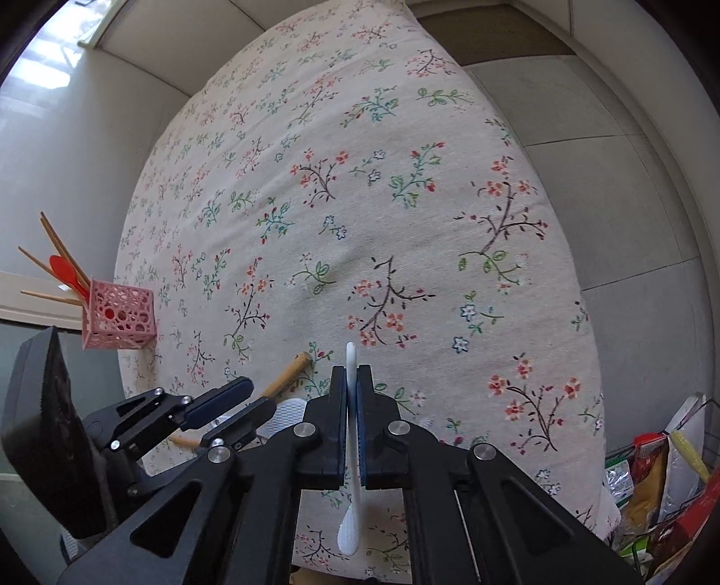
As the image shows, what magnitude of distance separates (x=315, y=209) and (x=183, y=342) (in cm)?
20.8

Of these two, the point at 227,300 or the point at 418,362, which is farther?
the point at 227,300

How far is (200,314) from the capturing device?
252 mm

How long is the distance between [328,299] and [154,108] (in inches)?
40.30

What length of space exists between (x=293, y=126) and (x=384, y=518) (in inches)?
13.54

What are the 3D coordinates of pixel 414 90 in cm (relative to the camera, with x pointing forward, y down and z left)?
(16.9, -17.2, -5.0)

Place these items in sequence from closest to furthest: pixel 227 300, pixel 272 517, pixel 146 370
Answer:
pixel 272 517, pixel 227 300, pixel 146 370

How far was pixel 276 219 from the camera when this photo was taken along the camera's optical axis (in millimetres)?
217

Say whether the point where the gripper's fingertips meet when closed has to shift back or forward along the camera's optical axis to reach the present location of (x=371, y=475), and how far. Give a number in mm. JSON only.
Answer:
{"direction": "back", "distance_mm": 62}

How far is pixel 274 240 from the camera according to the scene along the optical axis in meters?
0.215

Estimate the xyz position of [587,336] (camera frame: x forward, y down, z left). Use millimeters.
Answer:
(112, 18, -132)

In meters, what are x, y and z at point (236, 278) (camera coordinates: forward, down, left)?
(0.232, -0.022, 0.103)

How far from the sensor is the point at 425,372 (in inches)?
5.97

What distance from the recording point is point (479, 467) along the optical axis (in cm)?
6.0

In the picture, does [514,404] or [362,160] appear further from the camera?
[362,160]

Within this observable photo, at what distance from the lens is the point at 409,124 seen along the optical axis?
0.169 m

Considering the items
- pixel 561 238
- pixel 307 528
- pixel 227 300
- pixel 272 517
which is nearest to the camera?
pixel 272 517

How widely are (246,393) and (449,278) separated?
0.516 feet

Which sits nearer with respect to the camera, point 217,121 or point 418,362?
point 418,362

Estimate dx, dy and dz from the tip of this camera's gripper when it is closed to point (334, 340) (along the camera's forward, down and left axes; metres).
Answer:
(0.051, -0.012, 0.012)

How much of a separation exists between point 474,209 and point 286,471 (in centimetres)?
16.0

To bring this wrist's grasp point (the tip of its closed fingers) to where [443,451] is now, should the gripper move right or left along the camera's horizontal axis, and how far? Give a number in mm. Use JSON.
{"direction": "right", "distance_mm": 26}

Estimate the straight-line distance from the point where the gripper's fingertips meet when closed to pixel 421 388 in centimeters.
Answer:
4.7

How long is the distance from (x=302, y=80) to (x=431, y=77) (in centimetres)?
16.2

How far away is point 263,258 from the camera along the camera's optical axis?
8.62 inches

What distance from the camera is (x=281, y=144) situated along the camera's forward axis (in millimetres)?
228

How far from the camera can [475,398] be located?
0.137 metres
